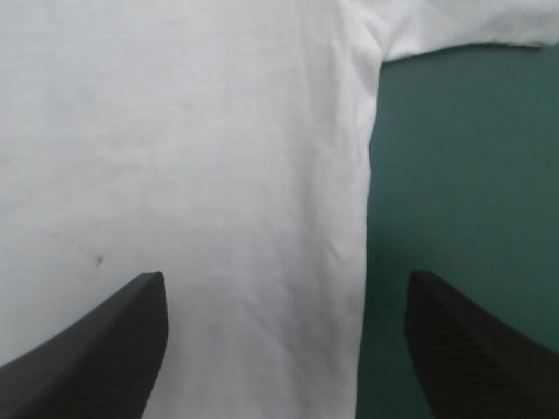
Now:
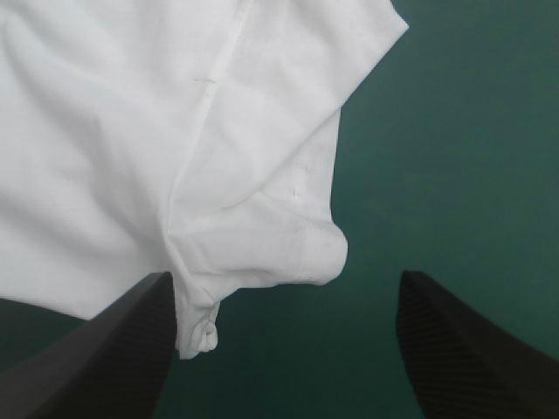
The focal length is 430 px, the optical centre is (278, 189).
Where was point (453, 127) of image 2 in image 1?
out of view
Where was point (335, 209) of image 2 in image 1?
out of view
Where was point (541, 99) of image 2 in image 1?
out of view
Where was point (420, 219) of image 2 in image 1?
out of view
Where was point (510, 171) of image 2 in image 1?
out of view
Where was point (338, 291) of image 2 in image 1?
out of view
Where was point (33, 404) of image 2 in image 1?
on the gripper
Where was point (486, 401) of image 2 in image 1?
on the gripper
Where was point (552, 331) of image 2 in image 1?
out of view
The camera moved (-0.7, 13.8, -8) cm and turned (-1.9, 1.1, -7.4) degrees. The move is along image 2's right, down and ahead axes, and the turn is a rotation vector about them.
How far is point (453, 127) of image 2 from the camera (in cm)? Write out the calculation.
Same point in image 1: out of view, so can't triangulate
Depth by eye ≈ 24.0 cm
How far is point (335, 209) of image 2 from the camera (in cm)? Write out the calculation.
Same point in image 1: out of view, so can't triangulate
Depth by eye ≈ 24.4 cm
